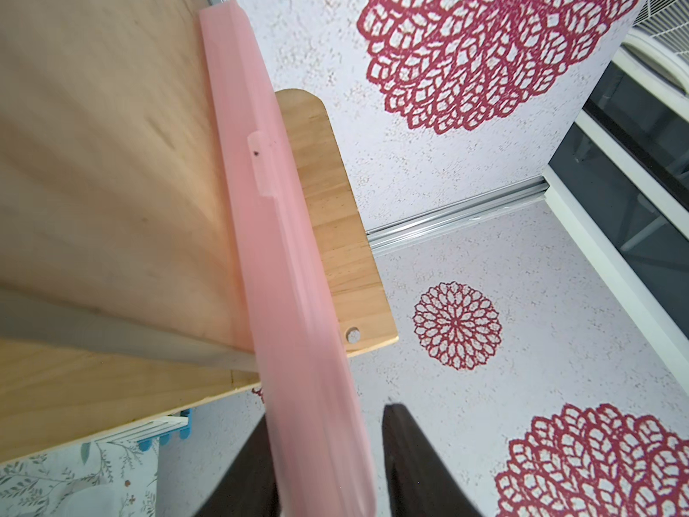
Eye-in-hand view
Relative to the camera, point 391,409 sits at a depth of 8.7 cm.
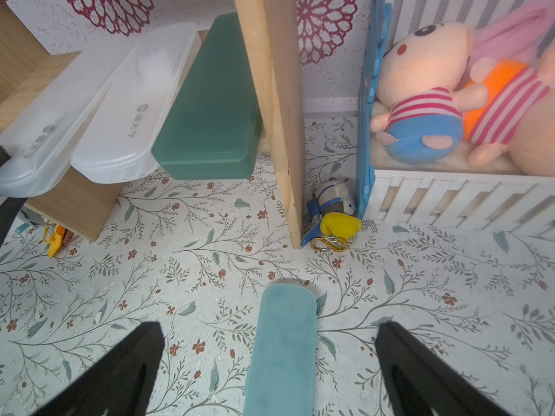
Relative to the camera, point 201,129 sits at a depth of 16.1 cm.
